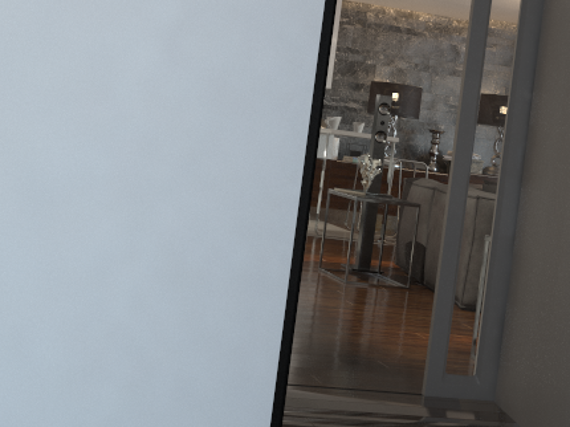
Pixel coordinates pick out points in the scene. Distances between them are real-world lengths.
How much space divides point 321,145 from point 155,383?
10.8 metres

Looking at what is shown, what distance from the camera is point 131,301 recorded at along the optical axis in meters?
1.90

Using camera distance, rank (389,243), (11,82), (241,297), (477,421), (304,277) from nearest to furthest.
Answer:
(11,82), (241,297), (477,421), (304,277), (389,243)

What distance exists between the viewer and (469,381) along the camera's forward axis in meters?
4.50

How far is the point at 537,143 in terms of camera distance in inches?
170

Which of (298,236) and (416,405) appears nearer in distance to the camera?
(298,236)

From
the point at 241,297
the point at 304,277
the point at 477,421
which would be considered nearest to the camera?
the point at 241,297

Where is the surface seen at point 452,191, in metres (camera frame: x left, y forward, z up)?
(-0.63, 4.40, 0.08)

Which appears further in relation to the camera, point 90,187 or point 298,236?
point 298,236

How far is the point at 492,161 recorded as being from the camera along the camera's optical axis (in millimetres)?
4449

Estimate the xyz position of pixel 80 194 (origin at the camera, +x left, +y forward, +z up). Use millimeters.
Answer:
(327, 1863, 31)

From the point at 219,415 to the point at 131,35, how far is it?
641 millimetres

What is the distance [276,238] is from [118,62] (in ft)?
1.28

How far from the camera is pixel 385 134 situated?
27.5 feet

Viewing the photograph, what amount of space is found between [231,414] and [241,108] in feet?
1.66

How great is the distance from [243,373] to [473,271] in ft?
8.63

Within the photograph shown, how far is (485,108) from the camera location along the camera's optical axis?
174 inches

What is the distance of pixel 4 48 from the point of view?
181 cm

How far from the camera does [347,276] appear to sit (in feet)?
24.8

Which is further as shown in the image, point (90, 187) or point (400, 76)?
point (400, 76)

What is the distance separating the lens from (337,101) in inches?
529

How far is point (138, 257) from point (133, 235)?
0.04 m

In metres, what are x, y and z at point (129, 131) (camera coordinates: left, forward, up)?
(0.25, 1.87, 0.13)
